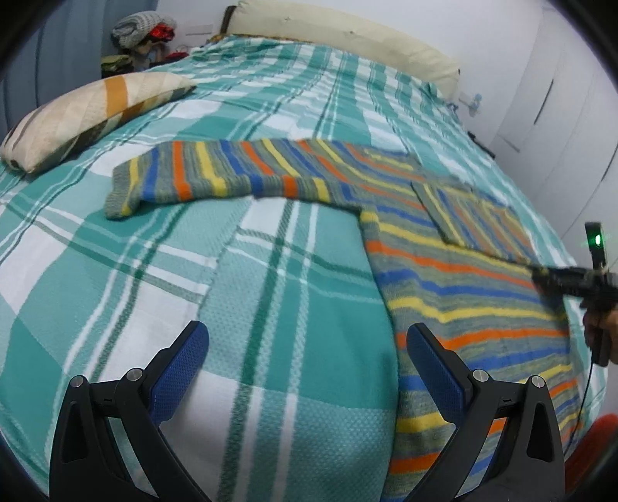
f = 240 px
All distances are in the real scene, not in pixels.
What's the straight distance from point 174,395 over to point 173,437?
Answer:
1.4 in.
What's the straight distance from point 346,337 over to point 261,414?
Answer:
2.6 in.
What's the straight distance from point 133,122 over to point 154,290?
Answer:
13.2 in.
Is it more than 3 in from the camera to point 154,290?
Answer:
Yes.
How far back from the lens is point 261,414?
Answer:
3.6 in.
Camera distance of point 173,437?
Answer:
2.8 in.
